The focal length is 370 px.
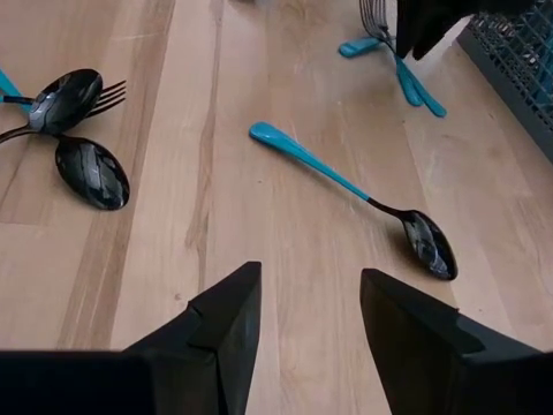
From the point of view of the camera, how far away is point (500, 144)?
0.41 meters

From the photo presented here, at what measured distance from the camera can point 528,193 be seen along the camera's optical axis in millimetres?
377

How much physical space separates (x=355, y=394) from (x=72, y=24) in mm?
350

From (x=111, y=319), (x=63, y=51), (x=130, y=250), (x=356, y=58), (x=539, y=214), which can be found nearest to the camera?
(x=111, y=319)

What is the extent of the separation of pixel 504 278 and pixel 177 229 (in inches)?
10.36

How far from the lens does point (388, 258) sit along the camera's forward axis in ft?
0.92

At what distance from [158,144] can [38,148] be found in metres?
0.07

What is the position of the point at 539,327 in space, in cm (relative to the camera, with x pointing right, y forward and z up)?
(20.7, 28.9, -9.5)

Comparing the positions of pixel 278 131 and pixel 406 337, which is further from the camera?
pixel 278 131

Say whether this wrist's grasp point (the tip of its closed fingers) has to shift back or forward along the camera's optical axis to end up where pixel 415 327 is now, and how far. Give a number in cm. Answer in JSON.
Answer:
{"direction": "back", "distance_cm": 3.8}

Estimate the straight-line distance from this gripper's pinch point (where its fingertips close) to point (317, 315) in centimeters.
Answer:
14.0

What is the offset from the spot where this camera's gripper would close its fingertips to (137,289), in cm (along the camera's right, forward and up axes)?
(-9.1, 10.5, -2.8)

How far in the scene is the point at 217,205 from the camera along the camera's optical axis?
0.26 m

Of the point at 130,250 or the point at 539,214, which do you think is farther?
the point at 539,214

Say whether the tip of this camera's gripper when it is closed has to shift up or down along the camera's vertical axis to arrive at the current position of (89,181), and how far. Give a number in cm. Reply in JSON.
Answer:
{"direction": "up", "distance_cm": 3.5}

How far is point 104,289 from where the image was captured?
208mm

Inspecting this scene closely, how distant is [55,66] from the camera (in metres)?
0.28

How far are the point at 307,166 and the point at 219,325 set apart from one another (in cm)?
24.6

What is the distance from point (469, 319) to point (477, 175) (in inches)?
13.52

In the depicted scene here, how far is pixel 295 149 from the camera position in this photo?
295 millimetres

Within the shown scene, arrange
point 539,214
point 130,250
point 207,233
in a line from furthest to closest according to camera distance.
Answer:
point 539,214, point 207,233, point 130,250

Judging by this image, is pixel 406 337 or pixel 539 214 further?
pixel 539 214

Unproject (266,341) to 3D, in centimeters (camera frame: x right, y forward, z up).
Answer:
(-0.6, 22.1, -7.9)

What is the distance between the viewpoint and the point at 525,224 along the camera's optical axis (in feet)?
1.15

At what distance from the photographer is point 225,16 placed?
0.38m

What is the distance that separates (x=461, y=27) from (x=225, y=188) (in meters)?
0.48

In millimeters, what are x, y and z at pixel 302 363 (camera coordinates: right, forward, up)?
(15, 221, -92)
